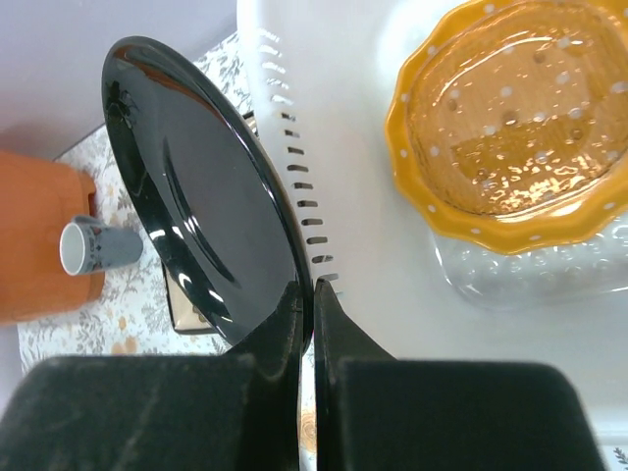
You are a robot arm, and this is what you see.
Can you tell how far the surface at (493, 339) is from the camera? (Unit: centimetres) 30.9 cm.
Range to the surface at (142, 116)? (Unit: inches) 7.0 in.
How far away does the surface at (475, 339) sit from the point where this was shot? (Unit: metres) 0.316 m.
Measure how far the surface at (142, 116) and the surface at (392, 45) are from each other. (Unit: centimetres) 25.4 cm.
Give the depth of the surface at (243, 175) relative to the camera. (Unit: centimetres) 15.5 cm.
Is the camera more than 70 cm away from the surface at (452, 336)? Nope.
